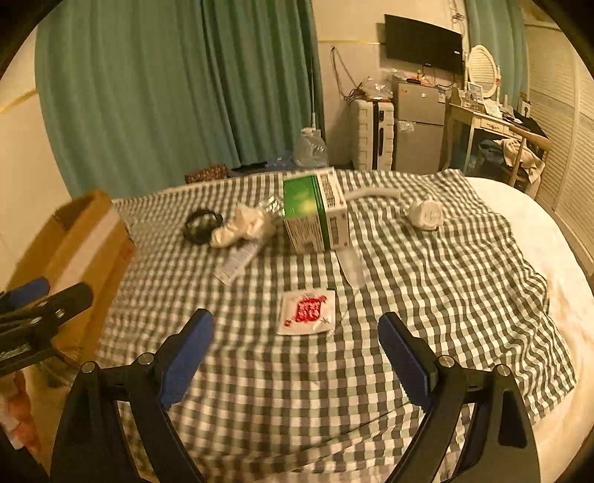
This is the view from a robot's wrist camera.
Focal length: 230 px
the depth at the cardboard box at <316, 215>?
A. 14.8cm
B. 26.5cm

B

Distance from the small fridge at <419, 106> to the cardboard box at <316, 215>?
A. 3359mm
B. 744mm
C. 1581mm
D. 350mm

C

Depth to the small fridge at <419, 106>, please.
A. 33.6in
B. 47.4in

B

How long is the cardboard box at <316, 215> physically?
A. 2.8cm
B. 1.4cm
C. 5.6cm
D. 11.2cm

D

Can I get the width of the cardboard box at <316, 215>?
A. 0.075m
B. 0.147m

A

